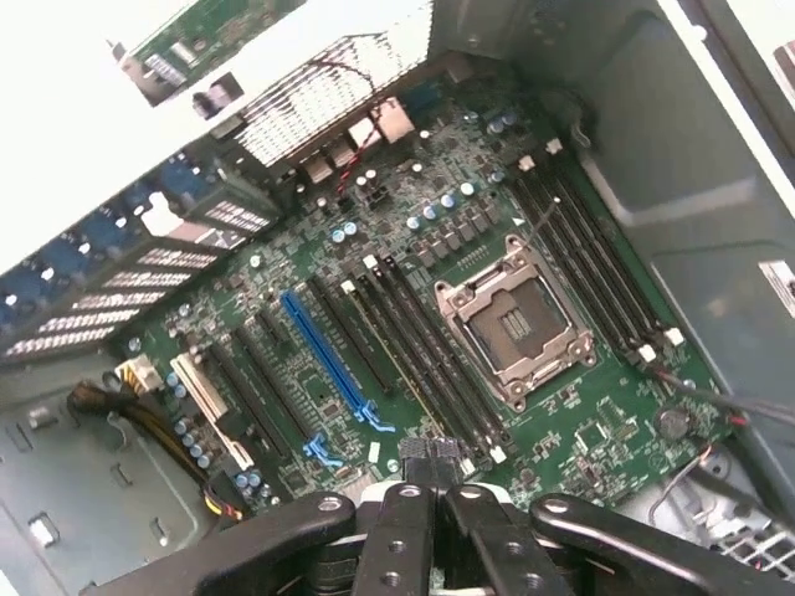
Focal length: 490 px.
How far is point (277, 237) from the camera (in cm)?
32.6
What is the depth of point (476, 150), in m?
0.322
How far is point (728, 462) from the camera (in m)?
0.346
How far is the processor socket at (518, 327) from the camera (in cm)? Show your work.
Actual size ~ 8.3 cm
Edge pixels: (482, 271), (551, 377)
Size in pixels = sqrt((551 - 482)**2 + (377 - 271)**2) = 126 px
Distance = focal length * actual size / size in pixels = 490 * 8.3 / 126 = 32.3 cm
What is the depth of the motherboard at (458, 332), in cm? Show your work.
Actual size ~ 30.8 cm
Edge pixels: (233, 483), (618, 227)
Size in pixels = sqrt((618 - 233)**2 + (483 - 227)**2) = 462 px
Distance = focal length * actual size / size in pixels = 490 * 30.8 / 462 = 32.7 cm
